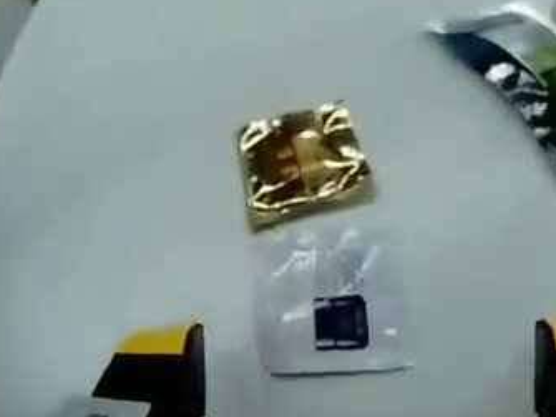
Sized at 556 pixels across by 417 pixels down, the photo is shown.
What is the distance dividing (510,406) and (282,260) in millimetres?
119

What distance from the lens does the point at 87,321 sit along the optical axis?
166mm

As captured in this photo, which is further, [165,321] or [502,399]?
[165,321]

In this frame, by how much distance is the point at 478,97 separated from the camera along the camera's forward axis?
6.76 inches

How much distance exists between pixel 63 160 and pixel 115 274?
112 mm

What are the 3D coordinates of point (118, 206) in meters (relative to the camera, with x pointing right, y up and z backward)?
(-0.095, -0.001, -0.194)

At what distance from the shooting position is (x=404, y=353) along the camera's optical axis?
0.128 metres

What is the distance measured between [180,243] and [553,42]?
28.2 centimetres

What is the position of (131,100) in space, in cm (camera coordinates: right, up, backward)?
(-11.1, 7.4, -23.5)

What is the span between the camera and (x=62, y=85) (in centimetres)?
27.7

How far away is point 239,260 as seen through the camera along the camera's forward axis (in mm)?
163

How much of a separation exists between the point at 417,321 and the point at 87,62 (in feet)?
1.122

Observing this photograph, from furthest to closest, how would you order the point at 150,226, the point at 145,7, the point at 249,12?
the point at 145,7 → the point at 249,12 → the point at 150,226

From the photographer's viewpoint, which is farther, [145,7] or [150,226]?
[145,7]

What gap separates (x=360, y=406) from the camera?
0.404 feet

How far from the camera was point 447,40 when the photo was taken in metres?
0.197

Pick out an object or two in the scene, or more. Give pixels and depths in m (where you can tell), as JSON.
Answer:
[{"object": "round white worktop", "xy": [208, 34], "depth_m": 0.253}, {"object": "gold sachet", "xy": [302, 161], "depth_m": 0.178}, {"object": "clear sachet", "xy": [329, 299]}, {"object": "green-black packet", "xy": [551, 93], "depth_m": 0.158}]

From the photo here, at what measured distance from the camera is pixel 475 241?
140 millimetres
